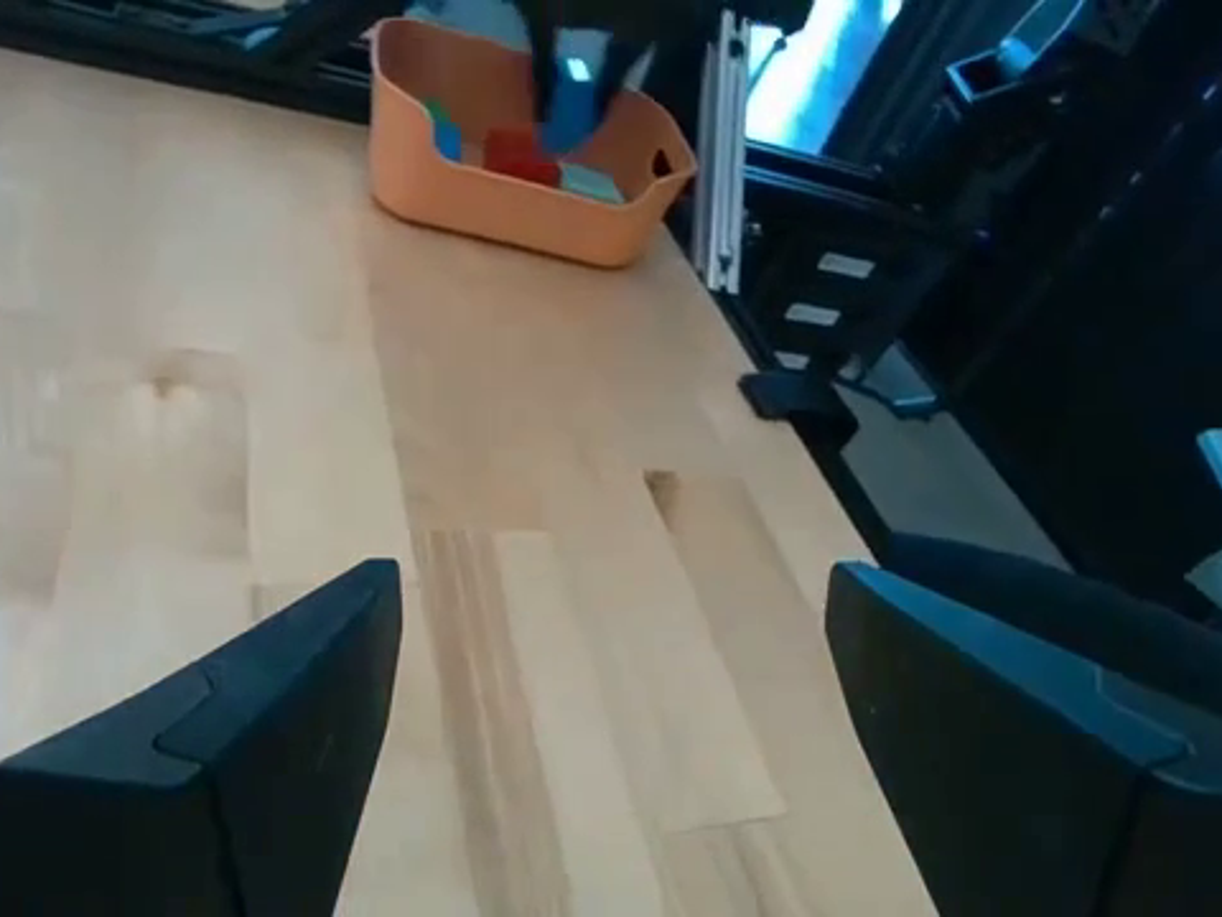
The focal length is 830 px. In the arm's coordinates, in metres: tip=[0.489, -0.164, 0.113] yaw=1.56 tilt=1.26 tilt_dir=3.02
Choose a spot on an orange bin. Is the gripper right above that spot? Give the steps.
Orange bin: at (449, 67)
Going straight down, the gripper lands: below the picture
Error right in the picture ≈ -0.048 m
Error up in the picture ≈ 0.386 m
Picture right, in the arm's axes = (cos(yaw), sin(yaw)) = (cos(1.56), sin(1.56)) = (0.011, 1.000)
Picture up, in the arm's axes = (-sin(yaw), cos(yaw)) = (-1.000, 0.011)
Move = error right * picture right + error up * picture up = -0.048 * (0.011, 1.000) + 0.386 * (-1.000, 0.011) = (-0.387, -0.044) m
New position = tip + move = (0.489, -0.164) + (-0.387, -0.044) = (0.102, -0.208) m
Distance to move = sqrt((-0.387)^2 + (-0.044)^2) = 0.389 m
Lined up (within 0.02 m)? 0.389 >= 0.02, so no
